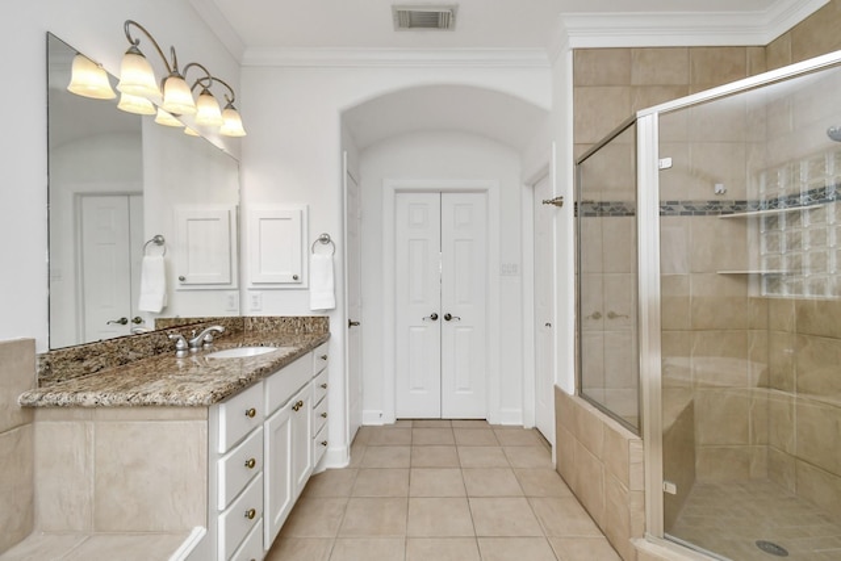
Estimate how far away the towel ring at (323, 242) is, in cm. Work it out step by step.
Endpoints: (310, 247), (335, 247)
Real size: about 16.4 cm
Apparent size = 335 - 310 = 25 px
Focal length: about 390 px
Depth = focal length * real size / apparent size = 390 * 16.4 / 25 = 255.8 cm
